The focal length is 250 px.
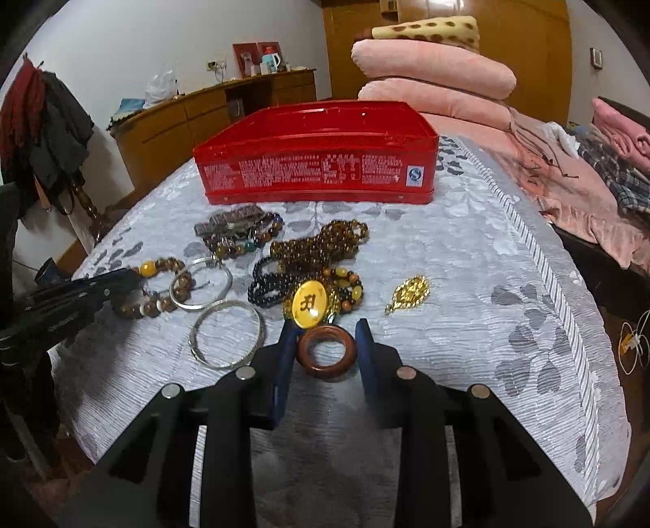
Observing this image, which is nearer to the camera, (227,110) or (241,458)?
(241,458)

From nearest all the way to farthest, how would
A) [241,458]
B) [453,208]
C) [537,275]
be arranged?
1. [241,458]
2. [537,275]
3. [453,208]

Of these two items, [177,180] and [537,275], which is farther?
[177,180]

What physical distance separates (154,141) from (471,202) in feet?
5.488

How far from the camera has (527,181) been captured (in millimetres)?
557

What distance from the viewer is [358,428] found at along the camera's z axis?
9.4 cm

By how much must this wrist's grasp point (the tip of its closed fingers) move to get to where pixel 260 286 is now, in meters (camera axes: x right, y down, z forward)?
(-0.044, -0.024, 0.030)

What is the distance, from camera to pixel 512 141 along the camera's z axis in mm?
589

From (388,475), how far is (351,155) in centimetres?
21.9

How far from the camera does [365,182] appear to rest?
21.4 cm

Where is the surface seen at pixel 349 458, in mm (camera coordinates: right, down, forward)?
(10, 82, 83)

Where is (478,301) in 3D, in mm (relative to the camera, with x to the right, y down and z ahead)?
(97, 22, 136)

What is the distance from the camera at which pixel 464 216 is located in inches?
7.89

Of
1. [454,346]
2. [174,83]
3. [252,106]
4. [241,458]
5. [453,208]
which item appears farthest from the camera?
[252,106]

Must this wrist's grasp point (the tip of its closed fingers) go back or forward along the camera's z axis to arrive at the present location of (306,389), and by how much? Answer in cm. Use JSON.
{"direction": "back", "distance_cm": 1.8}

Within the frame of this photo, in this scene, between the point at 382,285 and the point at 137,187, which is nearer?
the point at 382,285

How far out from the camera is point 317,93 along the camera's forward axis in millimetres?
3074

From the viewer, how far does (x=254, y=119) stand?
1.112 ft

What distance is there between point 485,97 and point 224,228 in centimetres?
100.9

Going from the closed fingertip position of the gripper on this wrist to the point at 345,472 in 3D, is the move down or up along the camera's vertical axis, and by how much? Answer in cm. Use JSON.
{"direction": "down", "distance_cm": 5.0}

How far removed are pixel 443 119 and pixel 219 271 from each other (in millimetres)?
910

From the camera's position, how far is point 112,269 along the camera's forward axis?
0.196m

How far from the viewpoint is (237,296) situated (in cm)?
16.0

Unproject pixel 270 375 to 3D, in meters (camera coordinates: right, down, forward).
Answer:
(-0.018, 0.035, 0.074)

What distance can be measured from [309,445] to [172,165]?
69.10 inches

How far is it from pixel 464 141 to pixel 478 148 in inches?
1.51

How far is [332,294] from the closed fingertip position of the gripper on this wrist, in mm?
23
